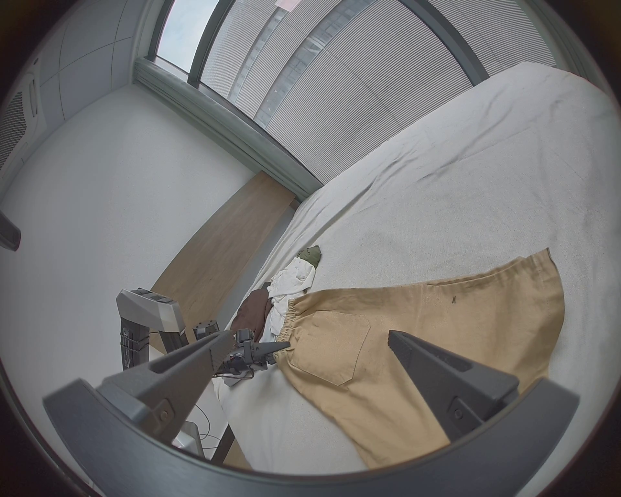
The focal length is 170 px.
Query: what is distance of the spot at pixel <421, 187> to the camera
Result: Around 36.1 centimeters.
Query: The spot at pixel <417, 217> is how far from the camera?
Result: Its depth is about 31.7 centimeters.
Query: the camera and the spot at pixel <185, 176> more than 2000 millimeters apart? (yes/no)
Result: no
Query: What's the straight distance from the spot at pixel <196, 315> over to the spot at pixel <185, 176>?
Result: Around 99.5 centimeters.
